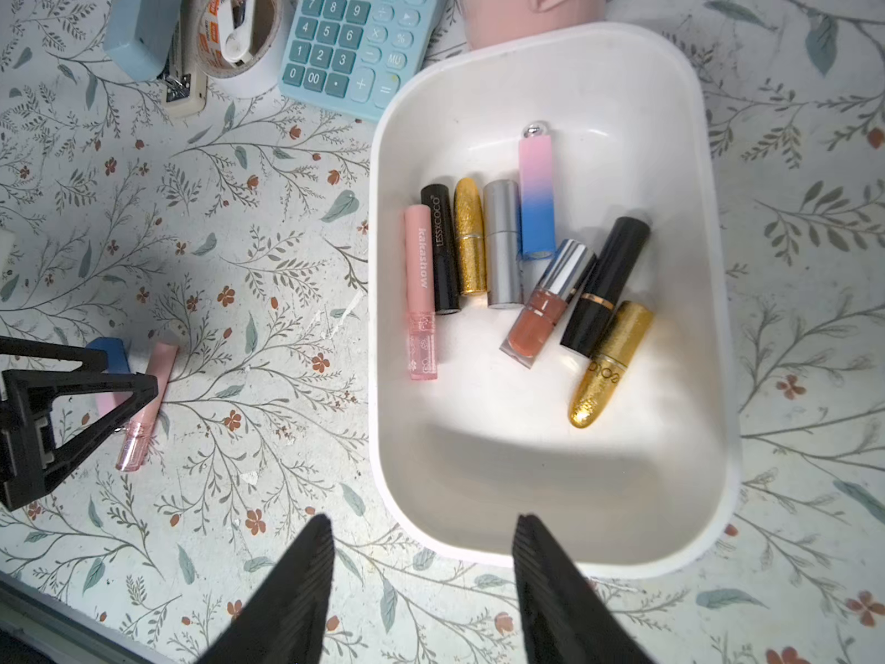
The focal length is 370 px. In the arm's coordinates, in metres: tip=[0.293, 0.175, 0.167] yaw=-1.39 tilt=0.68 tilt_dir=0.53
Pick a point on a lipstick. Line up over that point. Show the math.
Lipstick: at (572, 264)
Spot straight below the gripper: (493, 449)
Error right in the picture ≈ 0.051 m
Error up in the picture ≈ 0.106 m
Picture right, in the arm's axes = (cos(yaw), sin(yaw)) = (cos(-1.39), sin(-1.39)) = (0.180, -0.984)
Picture up, in the arm's axes = (-sin(yaw), cos(yaw)) = (0.984, 0.180)
Move = error right × picture right + error up × picture up = 0.051 × (0.180, -0.984) + 0.106 × (0.984, 0.180) = (0.113, -0.031) m
Goal = tip + move = (0.293, 0.175) + (0.113, -0.031) = (0.406, 0.144) m
Distance to move = √(0.113² + (-0.031)²) = 0.117 m
Lined up before moving (within 0.02 m)? 0.117 ≥ 0.02, so no
